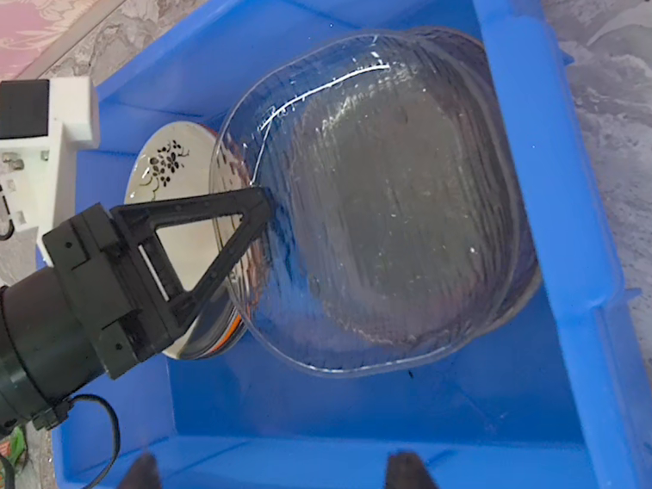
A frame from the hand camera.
- viewer distance to point <322, 271> (inches): 13.1
- viewer distance to point <302, 204> (inches): 13.3
- viewer distance to point <363, 467> (inches): 12.2
- viewer distance to point <117, 158> (inches): 18.2
- viewer distance to point <343, 52> (inches): 12.2
- viewer distance to point <186, 467> (inches): 14.5
